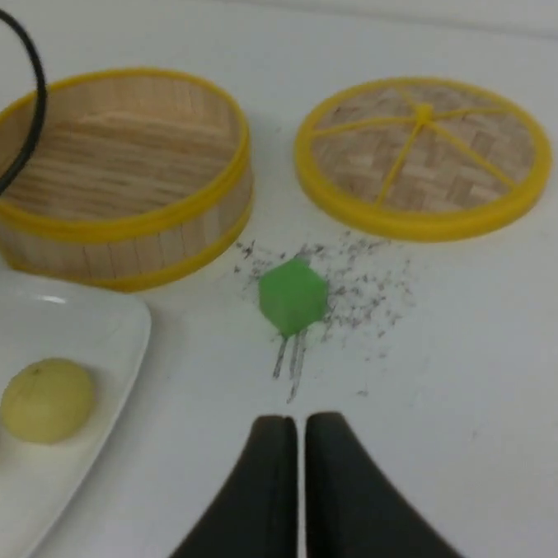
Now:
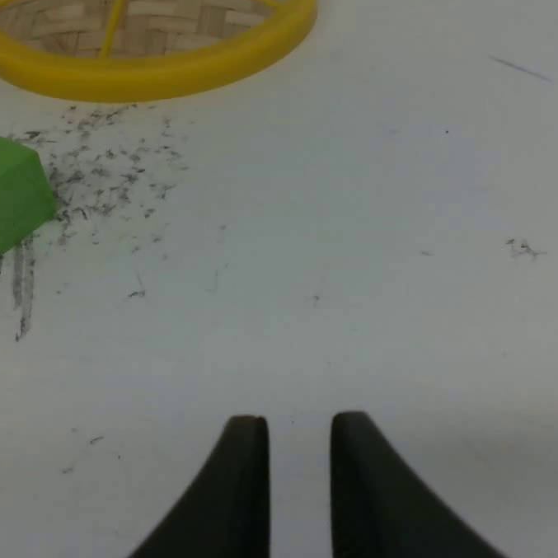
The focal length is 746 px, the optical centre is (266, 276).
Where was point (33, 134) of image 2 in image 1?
[319, 248]
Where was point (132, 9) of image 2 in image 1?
[405, 169]
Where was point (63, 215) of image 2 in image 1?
[327, 319]
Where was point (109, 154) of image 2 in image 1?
[364, 278]
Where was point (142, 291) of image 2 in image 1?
[365, 390]
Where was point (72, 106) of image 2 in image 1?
[348, 231]
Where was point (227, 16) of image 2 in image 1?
[473, 189]
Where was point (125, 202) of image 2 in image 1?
[368, 320]
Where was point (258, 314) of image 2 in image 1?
[434, 430]
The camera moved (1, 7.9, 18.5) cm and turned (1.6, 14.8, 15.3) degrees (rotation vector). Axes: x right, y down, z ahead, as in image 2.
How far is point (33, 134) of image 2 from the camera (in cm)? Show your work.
Match in image 1: (319, 248)
Lens distortion: small
With the camera's turn undone = (319, 248) rotated by (-1.6, -14.8, -15.3) degrees = (120, 281)
Shift in y = 281 − 134 = 147 px
Pixels from centre = 281 − 276 = 5 px
Depth = (focal length × move down − pixels from centre × move ahead) / shift = (746 × 7.9 − 5 × 18.5) / 147 = (5893.4 − 92.5) / 147 = 5800.9 / 147 = 39.5 cm
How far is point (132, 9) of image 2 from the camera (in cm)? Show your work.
Match in image 1: (405, 169)
Lens distortion: small
With the camera's turn undone = (405, 169) rotated by (-1.6, -14.8, -15.3) degrees = (183, 184)
Shift in y = 184 − 9 = 175 px
Pixels from centre = 184 − 276 = -92 px
Depth = (focal length × move down − pixels from centre × move ahead) / shift = (746 × 7.9 − (-92) × 18.5) / 175 = (5893.4 − (-1702)) / 175 = 7595.4 / 175 = 43.4 cm
